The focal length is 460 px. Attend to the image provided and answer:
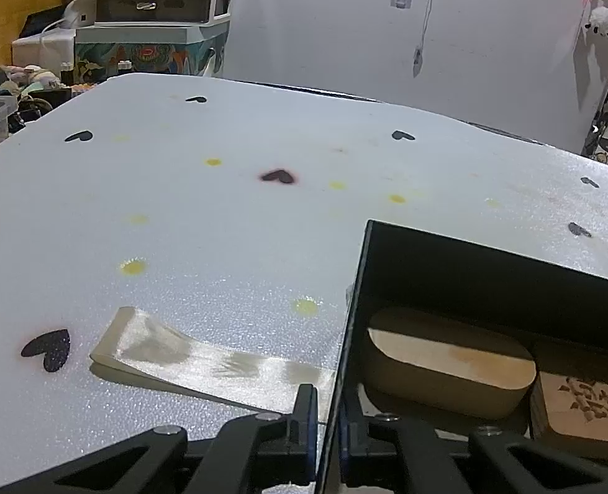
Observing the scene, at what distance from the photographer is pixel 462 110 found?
49.43 inches

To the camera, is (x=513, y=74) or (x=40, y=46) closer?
(x=40, y=46)

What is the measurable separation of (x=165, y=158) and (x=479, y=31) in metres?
1.090

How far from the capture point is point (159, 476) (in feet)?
0.237

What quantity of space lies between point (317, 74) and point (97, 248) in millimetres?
1124

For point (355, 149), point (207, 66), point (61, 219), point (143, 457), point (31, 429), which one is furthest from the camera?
point (207, 66)

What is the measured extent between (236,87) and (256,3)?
0.772m

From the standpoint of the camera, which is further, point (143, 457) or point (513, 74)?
point (513, 74)

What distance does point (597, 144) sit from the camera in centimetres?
118.6

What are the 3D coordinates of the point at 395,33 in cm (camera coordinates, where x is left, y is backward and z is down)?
(-24.8, -118.6, -60.3)

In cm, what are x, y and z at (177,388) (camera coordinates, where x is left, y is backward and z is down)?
(5.9, -20.3, 6.4)

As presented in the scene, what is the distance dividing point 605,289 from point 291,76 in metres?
1.219

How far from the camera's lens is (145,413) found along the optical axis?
0.620 ft

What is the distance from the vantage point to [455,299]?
22.2 cm

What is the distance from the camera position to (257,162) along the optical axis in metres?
0.408

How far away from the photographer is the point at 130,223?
1.018 ft

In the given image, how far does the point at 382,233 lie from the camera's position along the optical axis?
0.212m

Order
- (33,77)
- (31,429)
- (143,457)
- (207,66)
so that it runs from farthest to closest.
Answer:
(207,66) → (33,77) → (31,429) → (143,457)

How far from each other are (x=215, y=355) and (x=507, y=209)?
1.011ft

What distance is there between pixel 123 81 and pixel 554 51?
114.1 cm

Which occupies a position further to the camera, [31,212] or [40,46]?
[40,46]

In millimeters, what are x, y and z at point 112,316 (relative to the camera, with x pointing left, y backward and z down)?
(105, -235, 36)

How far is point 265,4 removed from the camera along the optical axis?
119.6 cm
